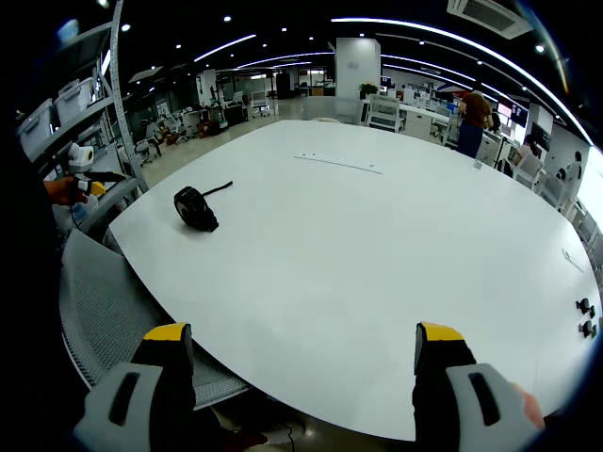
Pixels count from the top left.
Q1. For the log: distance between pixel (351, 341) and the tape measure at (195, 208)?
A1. ~0.356 m

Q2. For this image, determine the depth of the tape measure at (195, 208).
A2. ~0.350 m

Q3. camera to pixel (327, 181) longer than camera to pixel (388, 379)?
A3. Yes

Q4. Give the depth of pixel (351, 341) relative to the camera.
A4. ~0.221 m

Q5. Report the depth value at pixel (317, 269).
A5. ~0.307 m

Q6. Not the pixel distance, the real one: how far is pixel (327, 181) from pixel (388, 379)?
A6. ~0.458 m

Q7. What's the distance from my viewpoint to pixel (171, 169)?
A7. ~2.635 m

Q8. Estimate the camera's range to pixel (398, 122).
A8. ~2.292 m

